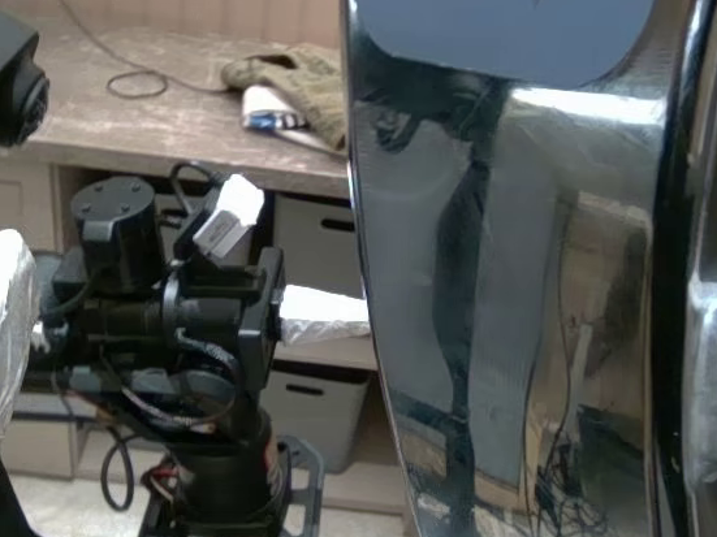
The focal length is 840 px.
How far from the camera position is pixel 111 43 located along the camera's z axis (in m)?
1.767

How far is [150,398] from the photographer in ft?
1.999

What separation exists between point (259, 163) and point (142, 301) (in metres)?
0.843

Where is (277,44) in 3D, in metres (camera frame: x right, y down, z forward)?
(-0.186, -0.504, 1.914)

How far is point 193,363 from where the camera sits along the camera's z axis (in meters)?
0.594

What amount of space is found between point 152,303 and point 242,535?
0.223m

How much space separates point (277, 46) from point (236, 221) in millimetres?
1433

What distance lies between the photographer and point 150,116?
1512mm

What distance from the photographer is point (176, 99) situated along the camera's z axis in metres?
1.576

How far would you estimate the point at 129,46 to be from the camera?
1.769 m

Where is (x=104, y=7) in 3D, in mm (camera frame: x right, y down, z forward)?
(-561, -575, 1835)

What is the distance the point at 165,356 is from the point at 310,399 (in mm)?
1203

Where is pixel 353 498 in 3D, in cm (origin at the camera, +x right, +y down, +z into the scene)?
(-1.6, 51.3, 188.2)

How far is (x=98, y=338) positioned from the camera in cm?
59.1

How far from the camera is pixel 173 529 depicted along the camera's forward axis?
689 mm

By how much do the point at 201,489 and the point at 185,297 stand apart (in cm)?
17.7

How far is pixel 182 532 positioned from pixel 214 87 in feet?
3.693

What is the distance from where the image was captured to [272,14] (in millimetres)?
1894
